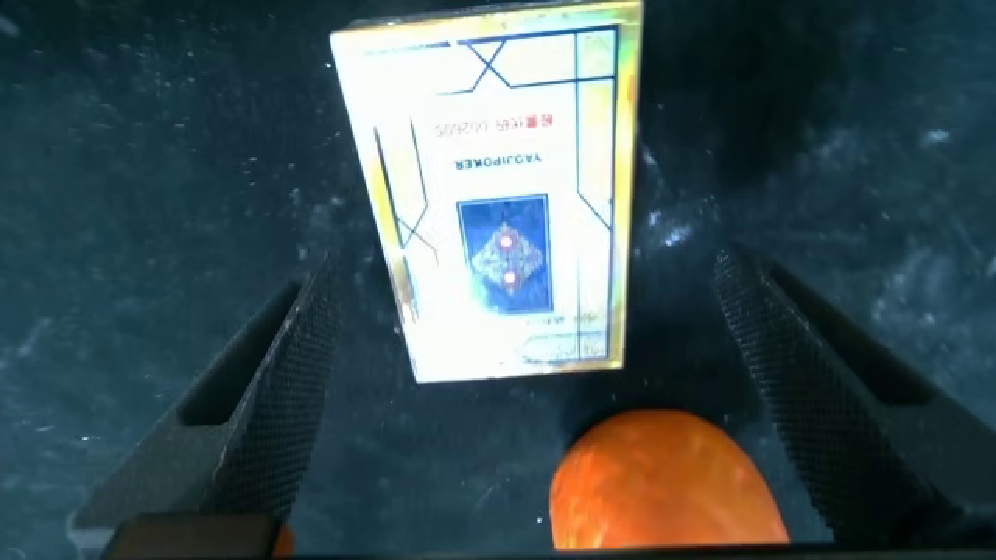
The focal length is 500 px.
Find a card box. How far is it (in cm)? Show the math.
Position in the image: (497, 210)
Opposite edges: (370, 200), (633, 182)
Size in the image = √((633 - 370)² + (200 - 182)²) = 264 px
True size ≈ 5.9 cm
Depth = focal length · true size / size in the image = 500 · 5.9 / 264 = 11.2 cm
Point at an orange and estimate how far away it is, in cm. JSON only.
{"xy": [666, 486], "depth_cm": 13.6}
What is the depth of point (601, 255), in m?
0.12
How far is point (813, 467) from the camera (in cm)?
8.6
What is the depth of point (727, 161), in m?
0.13
